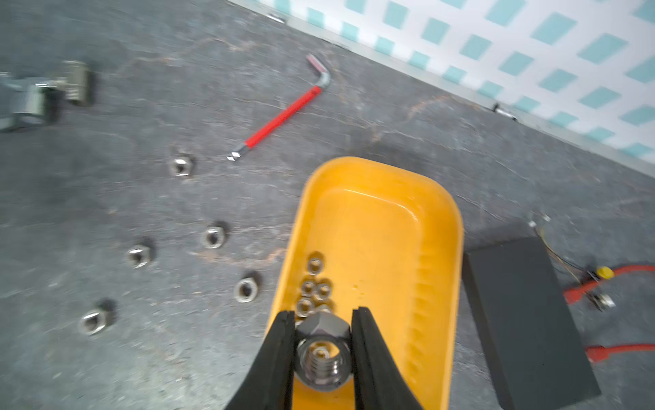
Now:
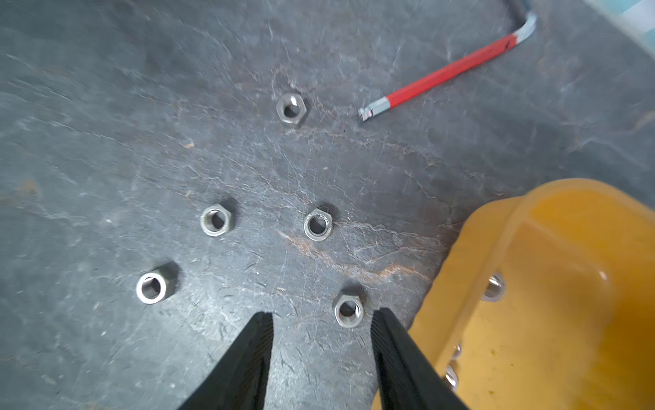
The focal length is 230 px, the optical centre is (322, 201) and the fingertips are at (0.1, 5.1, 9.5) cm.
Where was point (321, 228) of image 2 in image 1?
[215, 238]
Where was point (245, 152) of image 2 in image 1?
[154, 204]
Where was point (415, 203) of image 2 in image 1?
[281, 204]
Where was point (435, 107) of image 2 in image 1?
[282, 139]
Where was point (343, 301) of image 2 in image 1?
[240, 285]
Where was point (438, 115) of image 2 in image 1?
[285, 143]
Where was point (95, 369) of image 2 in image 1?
[53, 408]
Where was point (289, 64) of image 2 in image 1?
[177, 139]
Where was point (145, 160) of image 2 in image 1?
[79, 231]
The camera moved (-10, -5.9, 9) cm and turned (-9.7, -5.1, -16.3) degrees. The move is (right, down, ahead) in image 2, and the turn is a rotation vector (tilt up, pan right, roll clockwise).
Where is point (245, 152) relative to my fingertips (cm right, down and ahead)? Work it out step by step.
Same point in image 1: (154, 204)
Lens distortion: small
Without the rotation = (154, 204) rotated by (9.7, 5.1, 16.3) degrees = (190, 123)
Disparity in x = 190 - 245 = -55 px
Pixels from centre = 190 - 322 = -132 px
Depth = (focal length * move right - pixels from centre * move ahead) / disparity = (230 * (-10) - (-132) * 9) / (-55) = (-2300 - (-1188)) / (-55) = -1112 / (-55) = 20.2 cm
Right of the camera ~ -6.8 cm
Down from the camera ~ -4.0 cm
Offset = (right, down, depth) - fingertips = (-6.8, -4.0, 20.2) - (0.1, 5.1, 9.5) = (-6.9, -9.1, 10.7) cm
Between the fingers? no
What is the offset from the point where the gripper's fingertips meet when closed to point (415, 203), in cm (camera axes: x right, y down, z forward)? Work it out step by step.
Same point in image 1: (281, 204)
Lens distortion: small
Without the rotation = (281, 204) rotated by (9.7, 5.1, 16.3) degrees = (307, 157)
Disparity in x = 307 - 415 = -108 px
Pixels from centre = 307 - 322 = -15 px
Depth = (focal length * move right - pixels from centre * move ahead) / disparity = (230 * (-10) - (-15) * 9) / (-108) = (-2300 - (-135)) / (-108) = -2165 / (-108) = 20.0 cm
Right of the camera = (x - centre x) * depth / focal length = (415 - 322) * 20.0 / 230 = 8.1 cm
Down from the camera = (y - centre y) * depth / focal length = (203 - 201) * 20.0 / 230 = 0.2 cm
Offset = (right, down, depth) - fingertips = (8.1, 0.2, 20.0) - (0.1, 5.1, 9.5) = (8.0, -4.9, 10.5) cm
Between the fingers? no
